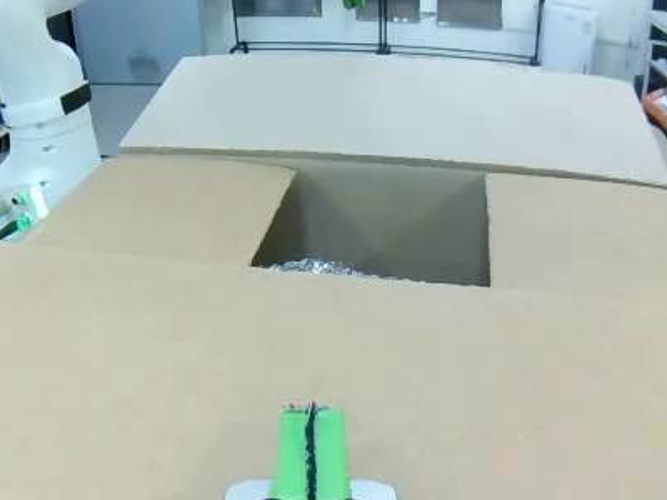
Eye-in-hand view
distance camera pixel (561, 150)
Answer:
13.2 inches from the camera.
What is the depth value of pixel (599, 2)?
Answer:
Around 137.4 inches.
which one is more distant pixel (597, 197) or pixel (87, 352)
Answer:
Looks like pixel (597, 197).
Determine whether pixel (437, 189) is positioned farther from the camera than pixel (657, 425). Reply YES or NO.
Answer:
YES
Please report the distance between the lens and pixel (132, 469).
Answer:
Close to 6.3 inches.
How far apart, point to point, are pixel (657, 425) and pixel (437, 189)?
Answer:
~8.1 inches
Could you tell me how far apart pixel (597, 197) and pixel (599, 2) really are?
Answer:
Estimated: 154.0 inches.
